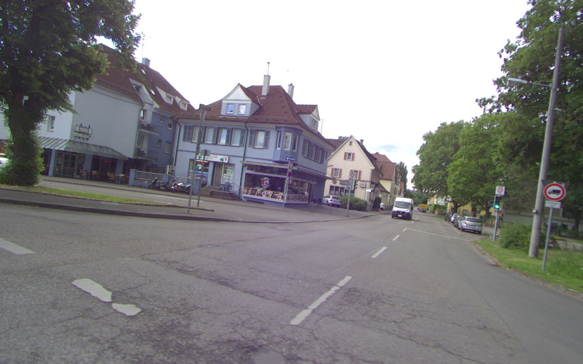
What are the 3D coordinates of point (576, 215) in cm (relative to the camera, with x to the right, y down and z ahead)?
(3955, 452, 4372)

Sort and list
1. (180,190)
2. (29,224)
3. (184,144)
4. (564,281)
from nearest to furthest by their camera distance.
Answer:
(29,224) < (564,281) < (180,190) < (184,144)

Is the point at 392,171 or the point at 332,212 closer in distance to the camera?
the point at 332,212

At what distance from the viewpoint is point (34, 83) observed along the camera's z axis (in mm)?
12791

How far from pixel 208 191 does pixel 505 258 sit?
2279 cm

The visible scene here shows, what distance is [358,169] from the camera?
48.6 meters

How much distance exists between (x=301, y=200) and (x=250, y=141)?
7.42 m

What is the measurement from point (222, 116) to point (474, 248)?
81.0 ft

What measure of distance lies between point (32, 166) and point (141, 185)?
616 inches

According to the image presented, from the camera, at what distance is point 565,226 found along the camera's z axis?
179ft

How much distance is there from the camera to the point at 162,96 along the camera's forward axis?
132 ft

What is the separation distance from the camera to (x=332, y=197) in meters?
43.4

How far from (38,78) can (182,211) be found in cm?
877

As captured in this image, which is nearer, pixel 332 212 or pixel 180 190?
pixel 180 190

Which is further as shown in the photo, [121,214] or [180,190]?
[180,190]

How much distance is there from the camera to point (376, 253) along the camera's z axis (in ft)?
33.2

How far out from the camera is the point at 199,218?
12.0 meters

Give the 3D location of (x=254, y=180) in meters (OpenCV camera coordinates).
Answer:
(-3.80, -0.18, 33.04)

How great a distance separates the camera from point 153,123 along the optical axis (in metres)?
38.1

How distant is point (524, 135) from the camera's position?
1783cm

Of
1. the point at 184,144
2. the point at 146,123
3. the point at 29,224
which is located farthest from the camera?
the point at 146,123

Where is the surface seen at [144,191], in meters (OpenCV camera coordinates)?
(-11.73, 0.78, 26.16)

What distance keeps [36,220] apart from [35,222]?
0.31 m
